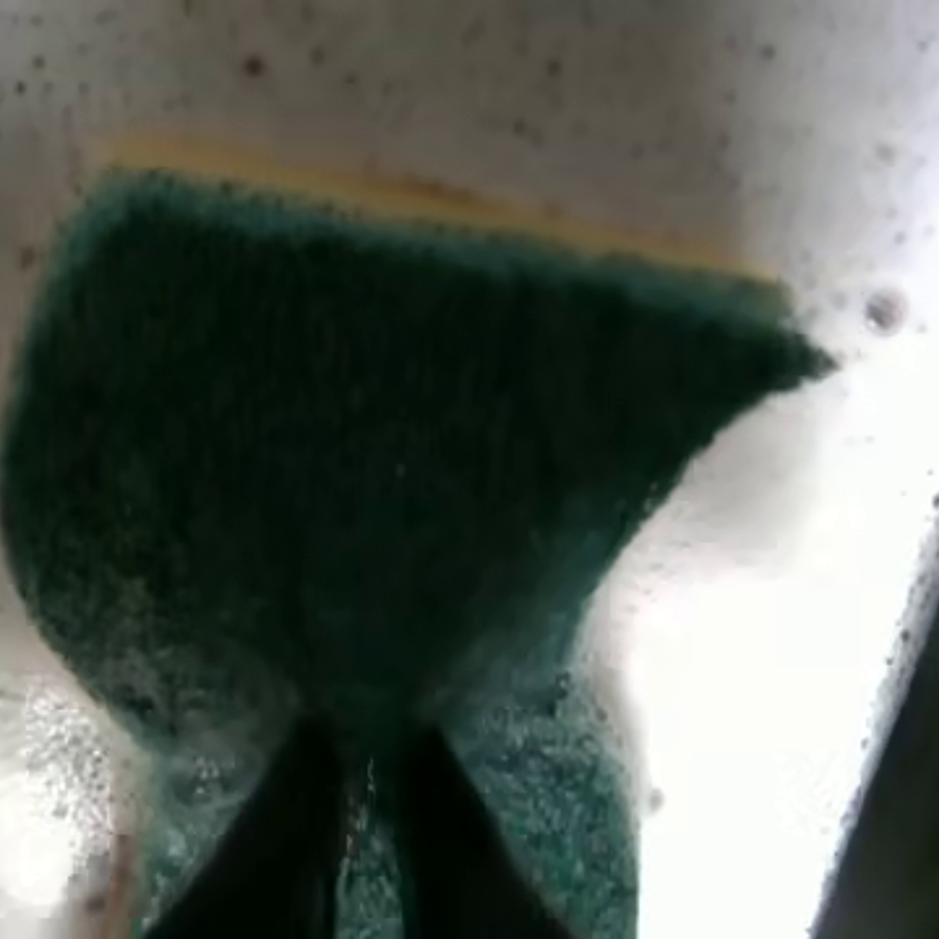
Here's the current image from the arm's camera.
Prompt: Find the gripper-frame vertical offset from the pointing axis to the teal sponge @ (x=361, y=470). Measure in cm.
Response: up: 3.3

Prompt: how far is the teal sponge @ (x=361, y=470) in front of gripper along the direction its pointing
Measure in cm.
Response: 0.9

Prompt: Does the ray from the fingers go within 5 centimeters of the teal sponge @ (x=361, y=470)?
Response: Yes

